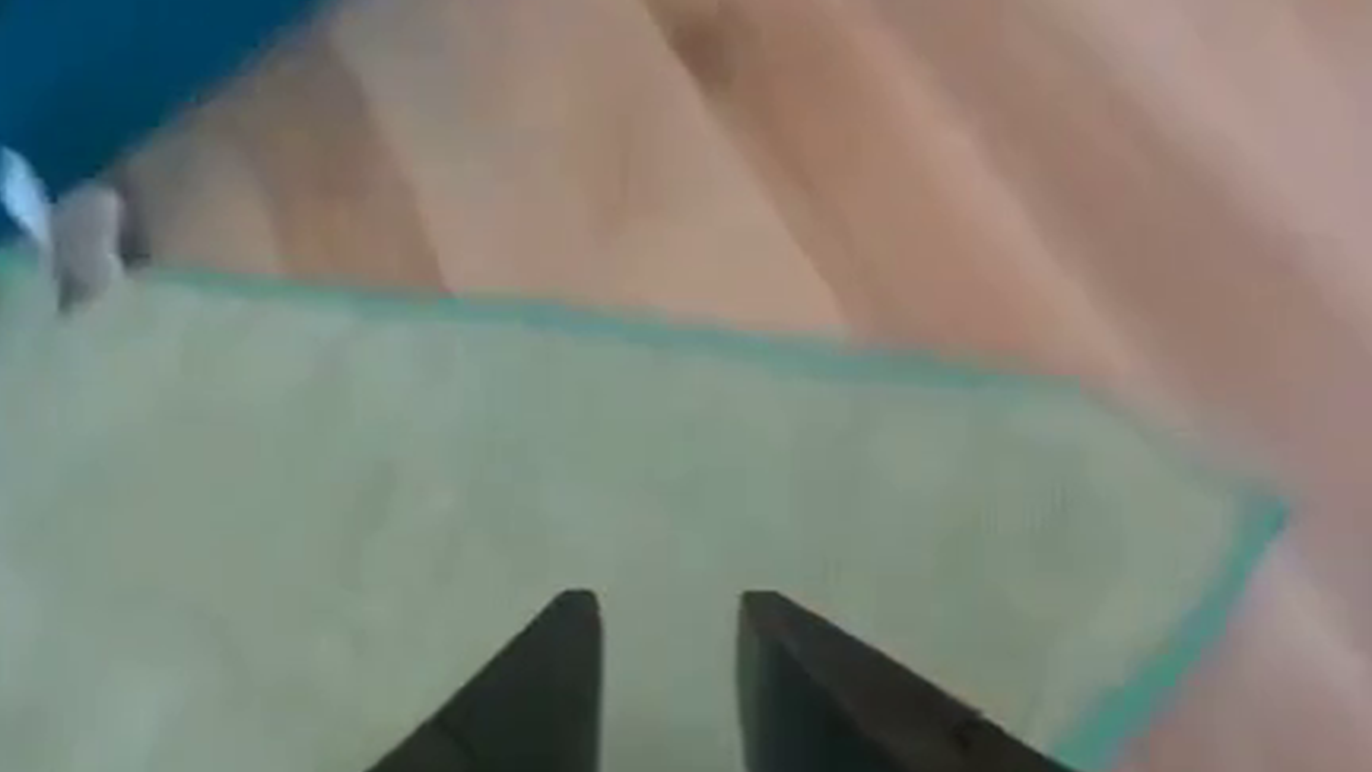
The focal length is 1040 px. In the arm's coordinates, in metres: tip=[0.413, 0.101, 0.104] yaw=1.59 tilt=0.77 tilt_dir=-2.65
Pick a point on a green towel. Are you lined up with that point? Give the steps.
Green towel: at (242, 490)
Going straight down, the gripper lands at: (855, 701)
Error right in the image ≈ -0.168 m
Error up in the image ≈ 0.064 m
Image right, in the arm's axes = (cos(yaw), sin(yaw)) = (cos(1.59), sin(1.59)) = (-0.019, 1.000)
Image up, in the arm's axes = (-sin(yaw), cos(yaw)) = (-1.000, -0.019)
Move = error right · image right + error up · image up = -0.168 · (-0.019, 1.000) + 0.064 · (-1.000, -0.019) = (-0.061, -0.169) m
Goal = tip + move = (0.413, 0.101) + (-0.061, -0.169) = (0.352, -0.068) m
Distance to move = √((-0.061)² + (-0.169)²) = 0.180 m
Lined up (within 0.02 m)? 0.180 ≥ 0.02, so no
